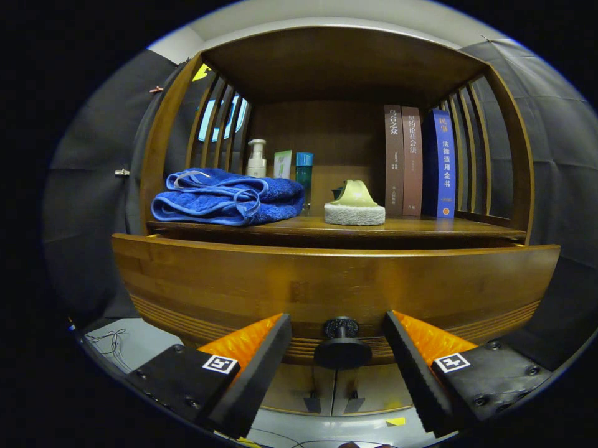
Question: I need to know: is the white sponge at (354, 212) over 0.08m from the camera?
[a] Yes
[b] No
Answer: a

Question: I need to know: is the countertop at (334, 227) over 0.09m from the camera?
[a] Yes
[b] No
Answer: a

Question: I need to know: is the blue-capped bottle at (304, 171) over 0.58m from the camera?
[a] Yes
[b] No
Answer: b

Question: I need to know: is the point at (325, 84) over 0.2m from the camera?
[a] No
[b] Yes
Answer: b

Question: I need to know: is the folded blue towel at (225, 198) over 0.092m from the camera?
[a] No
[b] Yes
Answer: b

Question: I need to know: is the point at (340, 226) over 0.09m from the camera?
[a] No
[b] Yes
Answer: b

